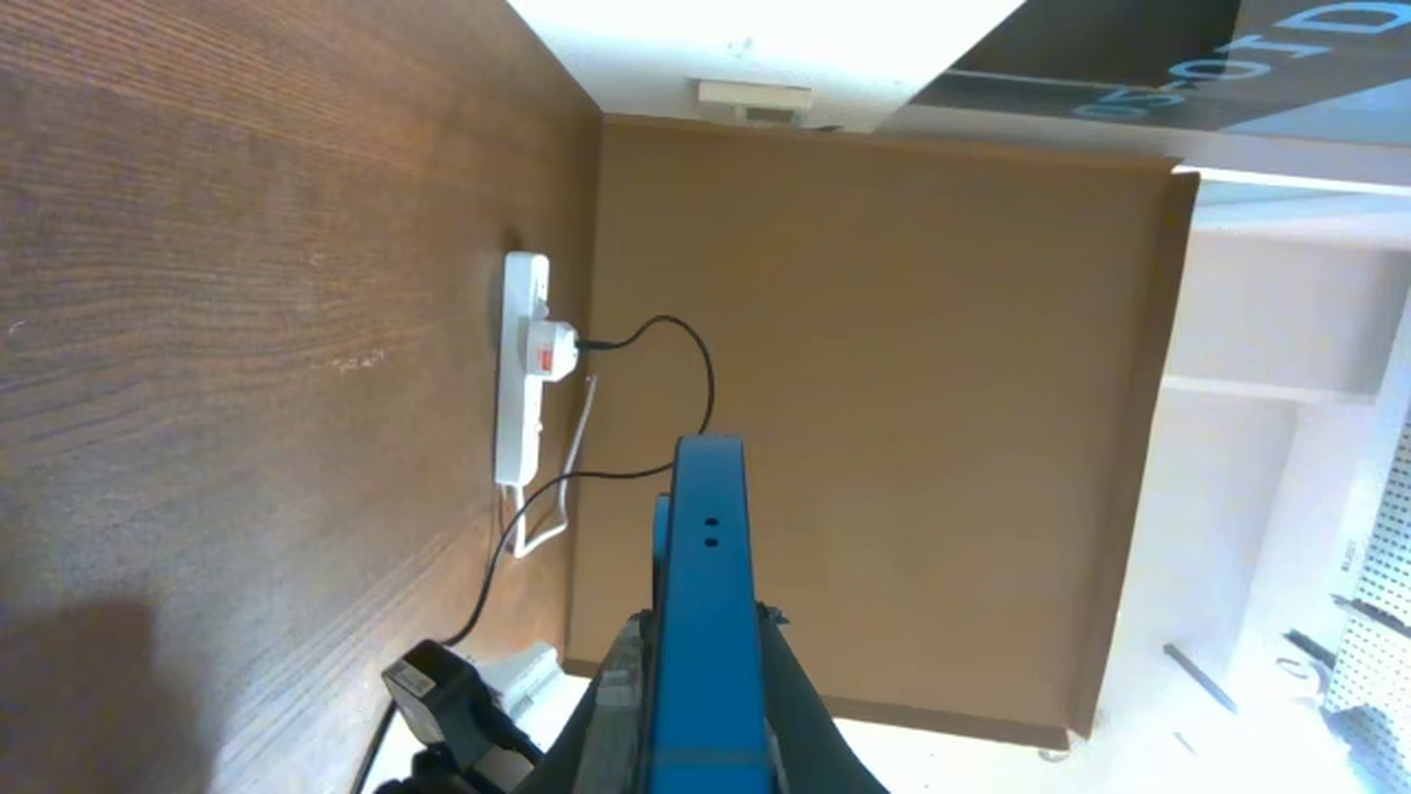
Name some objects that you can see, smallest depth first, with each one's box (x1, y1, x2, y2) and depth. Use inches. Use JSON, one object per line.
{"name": "brown board", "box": [0, 0, 600, 794], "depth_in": 11.2}
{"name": "brown board", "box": [569, 119, 1197, 745], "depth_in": 39.2}

